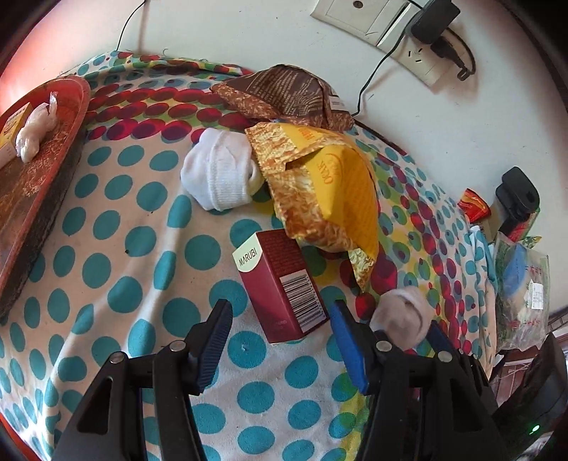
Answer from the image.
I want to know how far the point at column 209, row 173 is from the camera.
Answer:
Approximately 4.6 inches
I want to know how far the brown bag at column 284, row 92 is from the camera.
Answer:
Approximately 6.5 inches
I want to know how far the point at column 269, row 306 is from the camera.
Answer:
Approximately 4.6 inches
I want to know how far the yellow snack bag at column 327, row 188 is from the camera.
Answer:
Approximately 3.1 inches
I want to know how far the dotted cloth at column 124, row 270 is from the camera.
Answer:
Approximately 4.4 inches
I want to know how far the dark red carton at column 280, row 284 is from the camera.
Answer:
Approximately 4.4 inches
